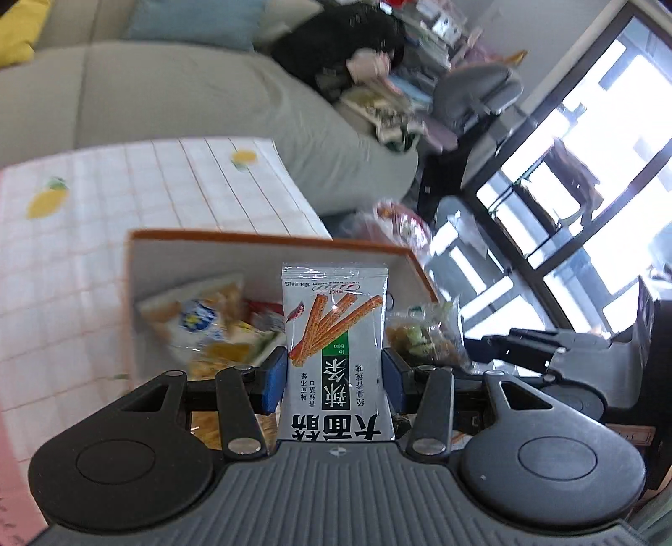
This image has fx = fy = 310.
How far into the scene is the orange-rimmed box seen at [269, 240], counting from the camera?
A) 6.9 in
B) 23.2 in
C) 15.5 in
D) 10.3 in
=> D
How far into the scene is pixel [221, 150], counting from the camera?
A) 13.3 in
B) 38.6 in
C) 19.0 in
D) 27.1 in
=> C
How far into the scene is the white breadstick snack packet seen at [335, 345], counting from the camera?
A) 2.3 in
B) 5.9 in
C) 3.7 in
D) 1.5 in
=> B
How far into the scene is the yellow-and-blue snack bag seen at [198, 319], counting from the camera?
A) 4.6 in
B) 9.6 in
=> B
